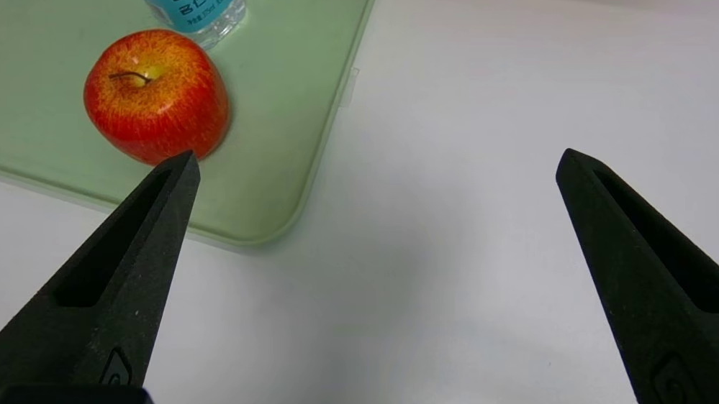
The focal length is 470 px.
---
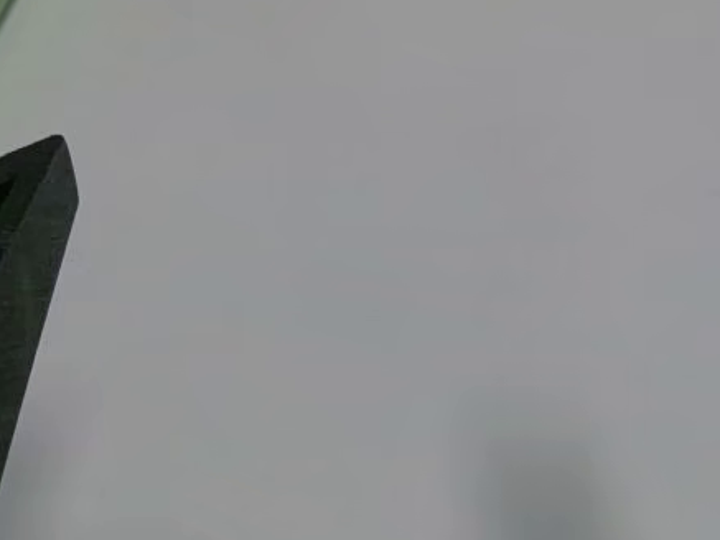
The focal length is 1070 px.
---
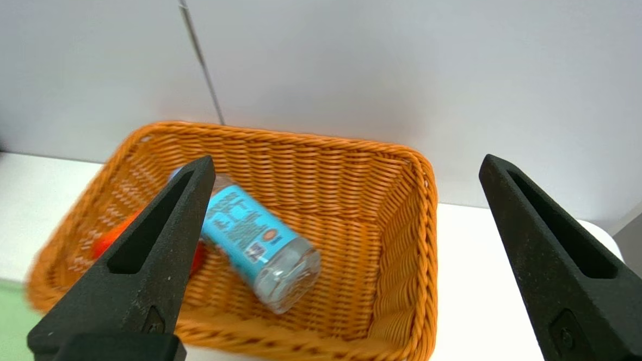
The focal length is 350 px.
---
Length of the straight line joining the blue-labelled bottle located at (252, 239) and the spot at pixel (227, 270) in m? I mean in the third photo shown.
The spot at pixel (227, 270) lies at a distance from the blue-labelled bottle located at (252, 239) of about 0.072 m.
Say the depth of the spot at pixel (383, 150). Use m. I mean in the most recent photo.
In camera coordinates, the spot at pixel (383, 150) has a depth of 0.323 m.
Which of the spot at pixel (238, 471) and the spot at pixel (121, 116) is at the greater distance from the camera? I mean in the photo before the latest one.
Between the spot at pixel (238, 471) and the spot at pixel (121, 116), the object deeper in the scene is the spot at pixel (121, 116).
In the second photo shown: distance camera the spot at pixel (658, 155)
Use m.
The camera depth at the spot at pixel (658, 155) is 0.278 m.
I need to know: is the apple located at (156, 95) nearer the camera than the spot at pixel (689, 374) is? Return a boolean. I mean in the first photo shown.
false
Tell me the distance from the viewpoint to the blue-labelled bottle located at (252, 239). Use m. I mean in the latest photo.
The depth of the blue-labelled bottle located at (252, 239) is 0.290 m.
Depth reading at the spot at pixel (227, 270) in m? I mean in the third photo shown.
The distance from the camera to the spot at pixel (227, 270) is 0.340 m.
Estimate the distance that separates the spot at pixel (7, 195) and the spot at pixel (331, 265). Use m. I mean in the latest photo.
The vector from the spot at pixel (7, 195) to the spot at pixel (331, 265) has a length of 0.407 m.
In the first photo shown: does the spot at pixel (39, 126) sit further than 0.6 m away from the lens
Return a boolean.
false
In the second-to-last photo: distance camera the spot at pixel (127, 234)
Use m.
The camera sees the spot at pixel (127, 234) at a depth of 0.245 m.
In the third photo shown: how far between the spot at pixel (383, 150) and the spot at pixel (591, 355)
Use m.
The distance from the spot at pixel (383, 150) to the spot at pixel (591, 355) is 0.263 m.
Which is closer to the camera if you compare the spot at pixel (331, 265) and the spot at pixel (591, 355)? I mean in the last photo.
Of the spot at pixel (331, 265) and the spot at pixel (591, 355), nearest the camera position is the spot at pixel (591, 355).
